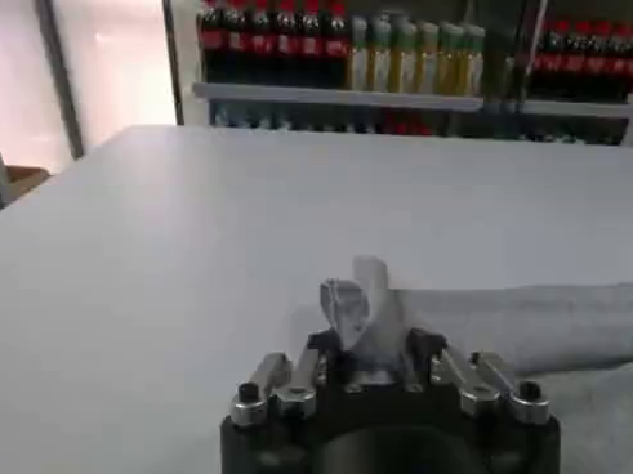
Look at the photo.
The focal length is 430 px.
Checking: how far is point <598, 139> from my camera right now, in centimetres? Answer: Point <598, 139> sits about 151.9 centimetres away.
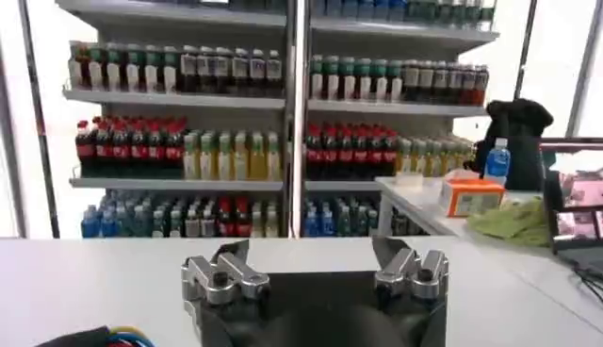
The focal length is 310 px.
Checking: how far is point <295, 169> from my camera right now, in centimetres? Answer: Point <295, 169> sits about 124.6 centimetres away.
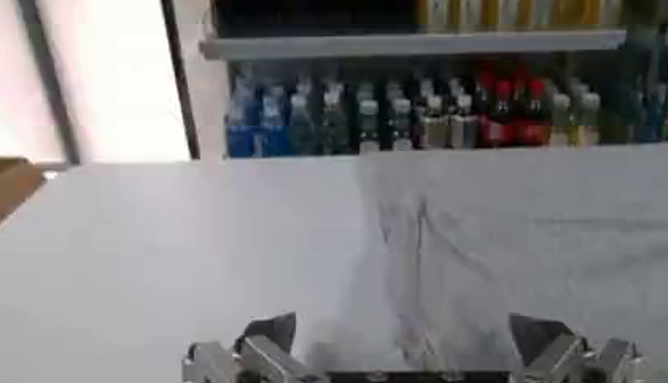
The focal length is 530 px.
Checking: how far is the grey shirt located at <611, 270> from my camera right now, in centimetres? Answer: The grey shirt located at <611, 270> sits about 26.3 centimetres away.
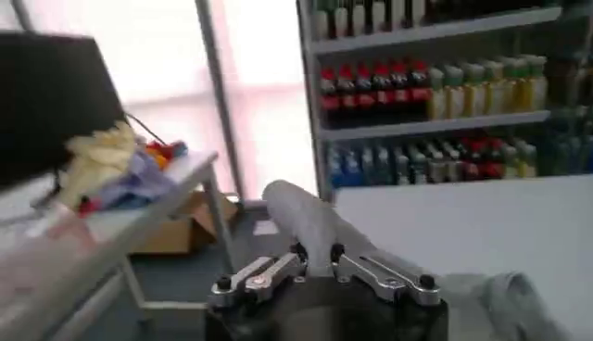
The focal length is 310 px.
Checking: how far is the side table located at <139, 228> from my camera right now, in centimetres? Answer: The side table located at <139, 228> sits about 64.1 centimetres away.
